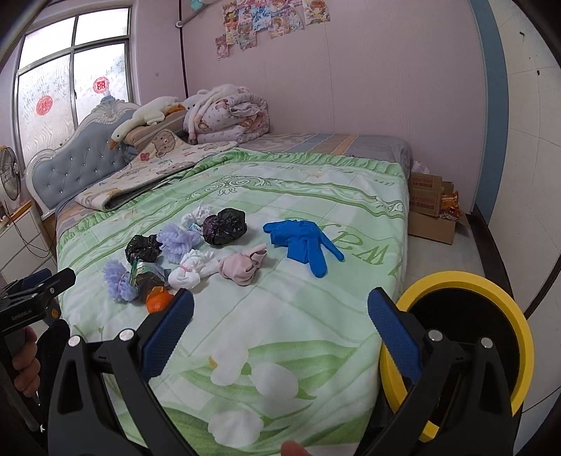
Is it the case that the spot at pixel column 135, row 277 lies farther from the camera than the spot at pixel column 399, row 140? Return a boolean. -> False
Is it the case that the spot at pixel column 245, row 185 lies farther from the camera than the spot at pixel column 131, row 158? Return a boolean. -> False
Is it the case that the spot at pixel column 315, row 75 lies farther from the camera than the spot at pixel column 203, row 379? Return a boolean. -> True
How far is the spot at pixel column 399, row 140 located from the spot at pixel column 315, row 75, in m? Just the number. -> 0.843
How far is the spot at pixel column 312, row 129 from me, looking through this camera, in m? Just the number. -> 1.671
